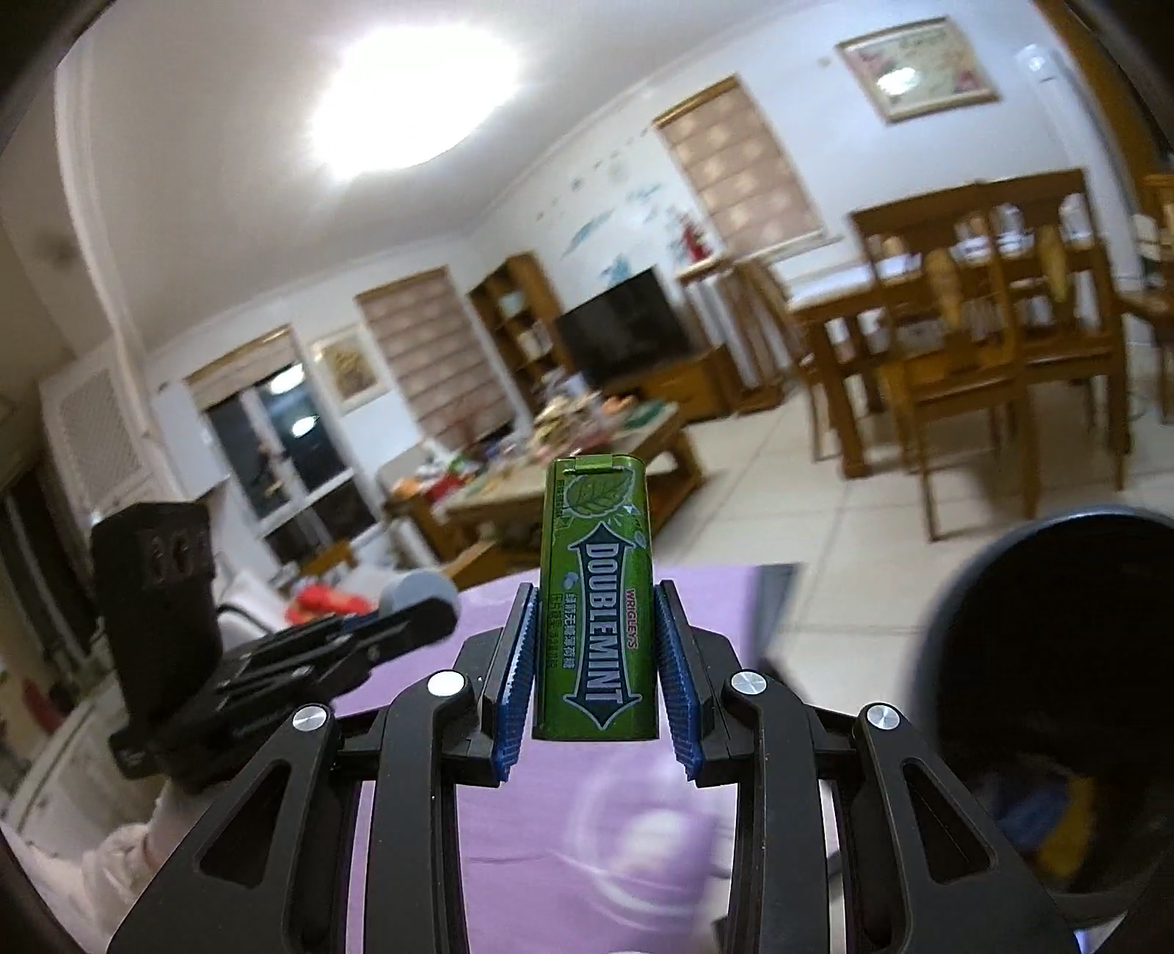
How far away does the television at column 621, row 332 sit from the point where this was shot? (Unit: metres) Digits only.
3.5
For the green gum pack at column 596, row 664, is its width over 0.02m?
Yep.
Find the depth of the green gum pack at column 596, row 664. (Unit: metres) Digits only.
0.1
